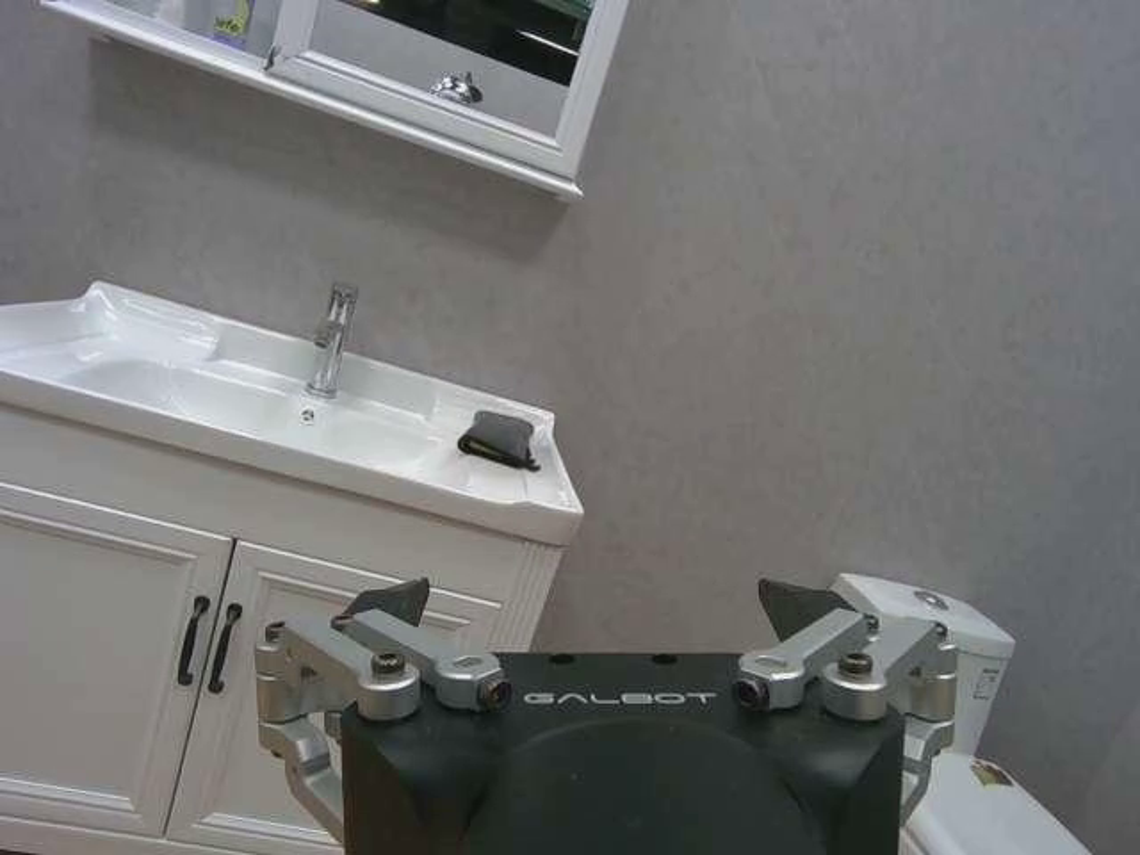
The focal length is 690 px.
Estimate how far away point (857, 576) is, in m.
1.423
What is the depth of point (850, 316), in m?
1.303
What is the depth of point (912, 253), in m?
1.292
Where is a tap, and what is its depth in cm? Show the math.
Position in the image: (330, 333)
Endpoints: (318, 396), (342, 283)
Apparent size = sqrt((342 - 318)^2 + (396 - 283)^2) = 116 px
True size: about 19.1 cm
Distance from the camera = focal length * true size / apparent size = 690 * 19.1 / 116 = 113.6 cm
